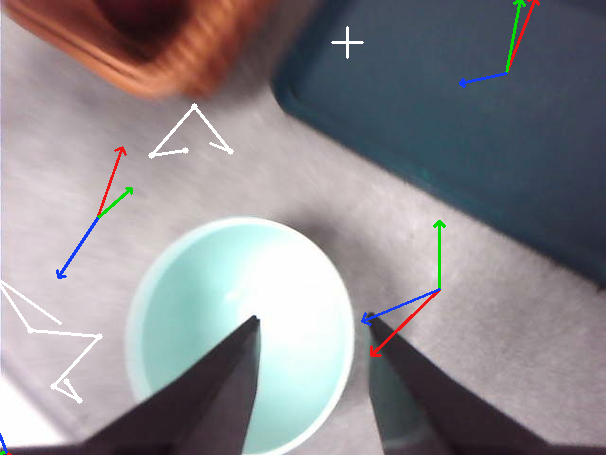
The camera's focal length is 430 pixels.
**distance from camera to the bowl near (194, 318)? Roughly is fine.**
Roughly 256 mm.

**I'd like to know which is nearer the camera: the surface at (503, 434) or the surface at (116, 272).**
Should be the surface at (503, 434).

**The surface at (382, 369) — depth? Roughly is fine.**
It's roughly 99 mm from the lens.

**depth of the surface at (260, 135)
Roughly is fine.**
Its depth is about 304 mm.

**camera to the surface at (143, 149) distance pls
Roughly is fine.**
Looks like 325 mm.

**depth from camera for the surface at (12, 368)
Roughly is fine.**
I'd say 310 mm.

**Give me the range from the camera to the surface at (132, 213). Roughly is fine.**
315 mm.

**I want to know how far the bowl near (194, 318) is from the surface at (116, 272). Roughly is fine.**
Estimated: 87 mm.

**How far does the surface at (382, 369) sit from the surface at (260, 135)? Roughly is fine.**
approx 234 mm

